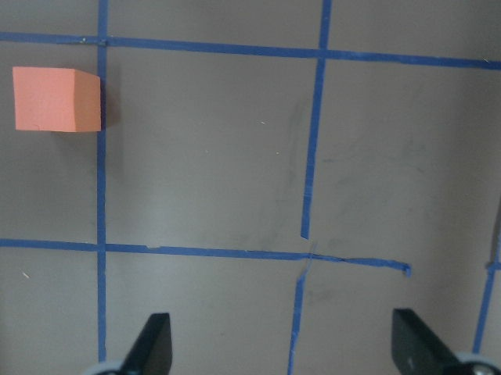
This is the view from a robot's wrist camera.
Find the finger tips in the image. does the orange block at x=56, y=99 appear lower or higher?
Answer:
higher
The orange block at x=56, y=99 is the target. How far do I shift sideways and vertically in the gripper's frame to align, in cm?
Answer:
left by 20.2 cm; up by 12.4 cm
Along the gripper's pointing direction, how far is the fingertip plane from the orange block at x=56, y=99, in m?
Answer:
0.201 m
